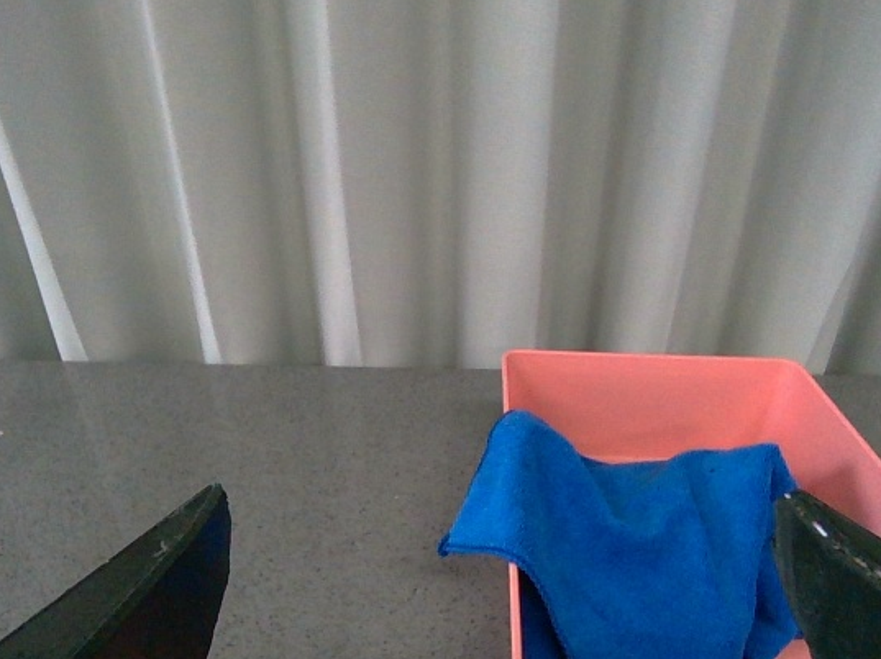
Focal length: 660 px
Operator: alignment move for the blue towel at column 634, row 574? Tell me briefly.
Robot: Translate 4.3 inches right and 9.3 inches down.
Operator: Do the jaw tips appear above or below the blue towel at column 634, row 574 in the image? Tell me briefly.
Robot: In the image, the jaw tips are above the blue towel at column 634, row 574.
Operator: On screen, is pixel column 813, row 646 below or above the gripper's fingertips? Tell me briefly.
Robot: Pixel column 813, row 646 appears below the gripper's fingertips in the photo.
